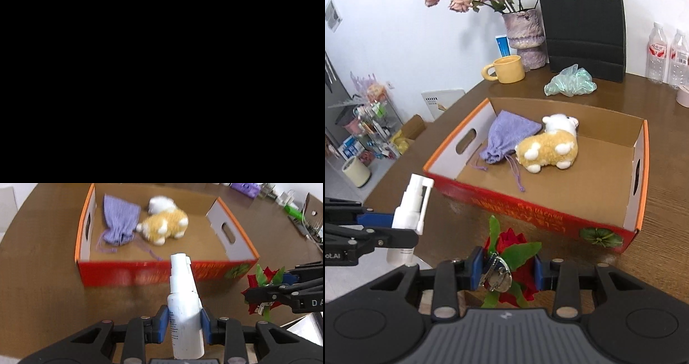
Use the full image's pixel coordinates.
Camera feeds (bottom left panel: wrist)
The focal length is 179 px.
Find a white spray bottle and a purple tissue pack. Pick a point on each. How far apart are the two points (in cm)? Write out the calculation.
White spray bottle: at (183, 306), depth ≈ 13.9 cm
Purple tissue pack: at (246, 184), depth ≈ 74.4 cm
Difference in the image plane ≈ 51.0 cm
Depth difference = 74.4 - 13.9 = 60.5 cm
Total distance = sqrt(difference in the image plane^2 + depth difference^2) = sqrt(51.0^2 + 60.5^2) = 79.1 cm
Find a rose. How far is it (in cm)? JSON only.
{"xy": [263, 282], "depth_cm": 19.9}
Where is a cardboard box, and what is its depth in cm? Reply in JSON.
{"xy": [139, 271], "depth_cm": 25.9}
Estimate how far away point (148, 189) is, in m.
0.389
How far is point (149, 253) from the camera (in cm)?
35.0
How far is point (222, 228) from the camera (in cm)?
46.2
